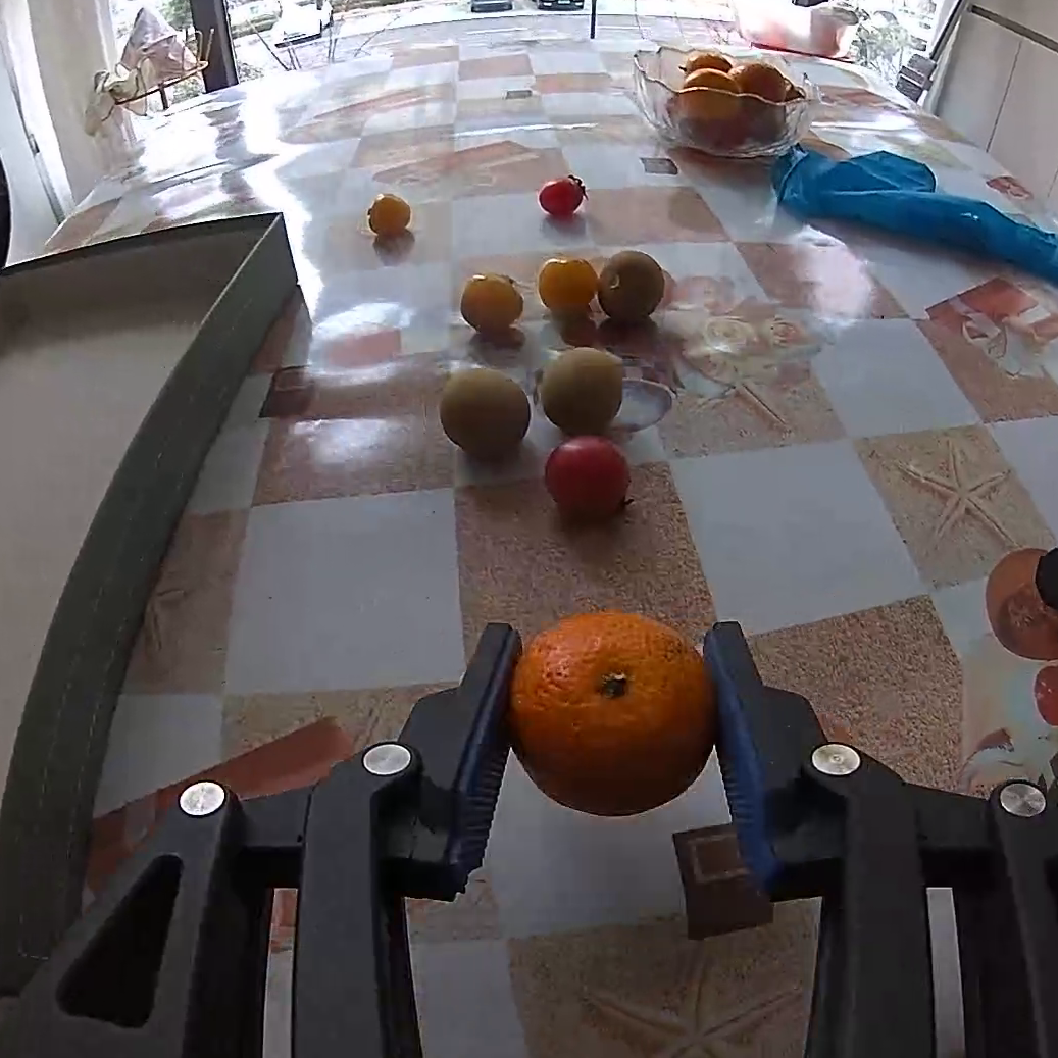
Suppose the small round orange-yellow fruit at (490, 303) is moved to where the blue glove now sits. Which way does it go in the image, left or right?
right
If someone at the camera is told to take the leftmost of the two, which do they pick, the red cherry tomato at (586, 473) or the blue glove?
the red cherry tomato
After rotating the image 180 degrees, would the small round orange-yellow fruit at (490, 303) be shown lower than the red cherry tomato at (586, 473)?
yes
